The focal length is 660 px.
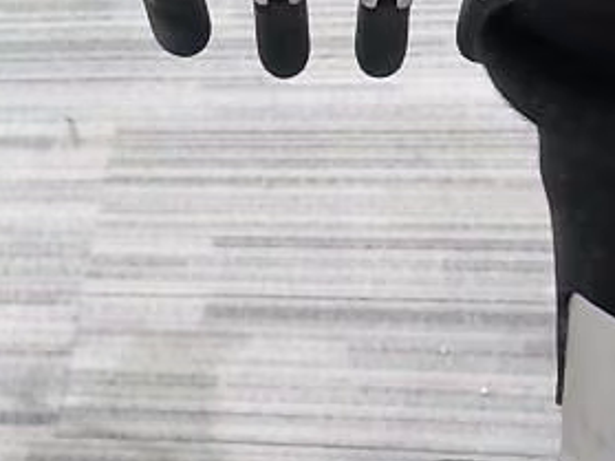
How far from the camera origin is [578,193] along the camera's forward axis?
0.067 m

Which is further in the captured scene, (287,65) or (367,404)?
(367,404)

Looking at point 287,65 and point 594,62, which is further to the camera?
point 287,65

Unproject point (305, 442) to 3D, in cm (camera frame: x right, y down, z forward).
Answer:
(-0.1, 15.8, 49.8)

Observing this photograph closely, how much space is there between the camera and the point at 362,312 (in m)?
0.527

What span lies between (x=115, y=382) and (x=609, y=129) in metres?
0.526

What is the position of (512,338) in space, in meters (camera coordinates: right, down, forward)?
(0.159, 0.084, 0.504)

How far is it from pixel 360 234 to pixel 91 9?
36.5 centimetres

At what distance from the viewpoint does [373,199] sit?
0.561 metres

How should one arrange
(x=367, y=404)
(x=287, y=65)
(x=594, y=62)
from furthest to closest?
(x=367, y=404)
(x=287, y=65)
(x=594, y=62)

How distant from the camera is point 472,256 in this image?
0.532 m

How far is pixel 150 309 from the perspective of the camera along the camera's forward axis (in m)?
0.554

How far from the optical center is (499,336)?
506 millimetres

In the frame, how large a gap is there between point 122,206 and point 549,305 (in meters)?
0.369

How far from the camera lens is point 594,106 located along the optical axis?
0.060 m

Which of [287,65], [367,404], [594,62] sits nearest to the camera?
[594,62]

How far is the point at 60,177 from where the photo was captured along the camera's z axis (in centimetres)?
61.1

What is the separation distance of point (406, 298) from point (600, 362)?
454 millimetres

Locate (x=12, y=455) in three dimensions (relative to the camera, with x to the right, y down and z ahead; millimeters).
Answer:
(-226, 173, 530)

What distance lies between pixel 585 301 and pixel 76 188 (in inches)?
22.92

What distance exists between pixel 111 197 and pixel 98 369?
0.149 m

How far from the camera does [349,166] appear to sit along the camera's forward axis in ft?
1.891
